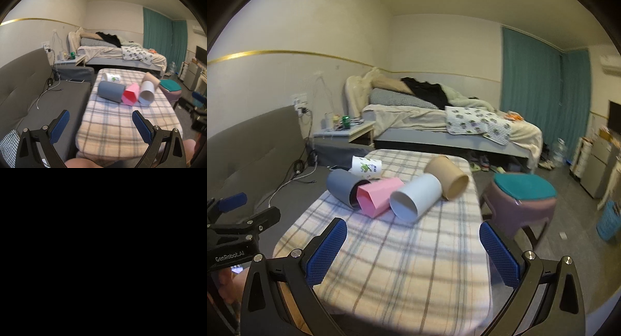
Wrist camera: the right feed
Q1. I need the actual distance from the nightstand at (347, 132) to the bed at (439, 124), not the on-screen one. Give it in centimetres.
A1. About 84.9 centimetres

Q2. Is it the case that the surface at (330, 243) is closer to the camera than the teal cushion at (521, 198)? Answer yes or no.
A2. Yes

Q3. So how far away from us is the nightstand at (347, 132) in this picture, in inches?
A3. About 43.6 inches

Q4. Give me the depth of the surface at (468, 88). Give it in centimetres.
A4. About 247.2 centimetres

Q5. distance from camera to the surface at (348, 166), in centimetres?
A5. About 92.7 centimetres

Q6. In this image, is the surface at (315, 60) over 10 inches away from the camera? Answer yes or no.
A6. Yes

